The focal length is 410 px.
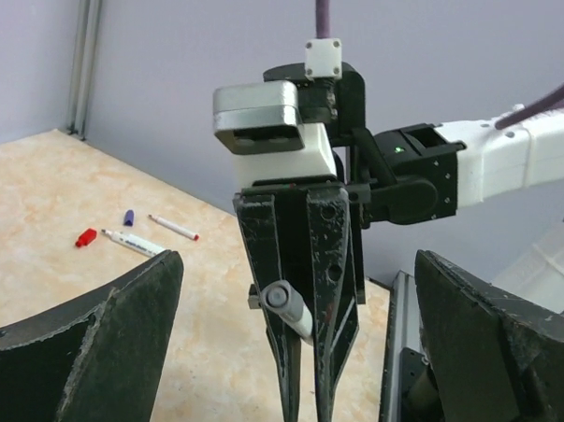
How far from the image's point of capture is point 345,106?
0.916ft

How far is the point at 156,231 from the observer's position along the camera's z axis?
0.64 meters

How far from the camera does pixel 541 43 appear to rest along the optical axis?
0.57 metres

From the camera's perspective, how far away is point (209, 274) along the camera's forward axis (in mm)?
595

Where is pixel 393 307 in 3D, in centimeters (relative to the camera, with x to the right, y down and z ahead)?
(19.2, 16.7, 69.1)

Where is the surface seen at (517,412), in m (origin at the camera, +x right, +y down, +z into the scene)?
(0.046, 0.040, 0.077)

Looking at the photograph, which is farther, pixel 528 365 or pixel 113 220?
pixel 113 220

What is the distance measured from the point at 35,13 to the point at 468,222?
815 millimetres

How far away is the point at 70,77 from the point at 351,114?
28.30 inches

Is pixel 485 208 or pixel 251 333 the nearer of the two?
pixel 251 333

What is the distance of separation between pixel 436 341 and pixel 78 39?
2.813 ft

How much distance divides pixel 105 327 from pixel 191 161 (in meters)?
0.76

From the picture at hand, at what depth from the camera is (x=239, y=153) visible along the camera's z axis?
22.4cm

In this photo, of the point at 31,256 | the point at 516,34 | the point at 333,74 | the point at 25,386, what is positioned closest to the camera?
the point at 25,386

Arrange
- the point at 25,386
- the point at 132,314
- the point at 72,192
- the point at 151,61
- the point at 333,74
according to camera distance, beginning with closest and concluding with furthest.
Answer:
the point at 25,386 → the point at 132,314 → the point at 333,74 → the point at 72,192 → the point at 151,61

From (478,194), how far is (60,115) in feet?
2.63

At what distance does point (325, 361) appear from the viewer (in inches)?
8.12

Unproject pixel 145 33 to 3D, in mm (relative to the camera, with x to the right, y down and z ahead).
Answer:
(-252, -329, 751)

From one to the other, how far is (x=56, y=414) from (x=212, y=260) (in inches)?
21.90

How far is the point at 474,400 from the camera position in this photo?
9.6cm

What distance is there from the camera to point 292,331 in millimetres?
219

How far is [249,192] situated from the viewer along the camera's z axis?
22.9 cm
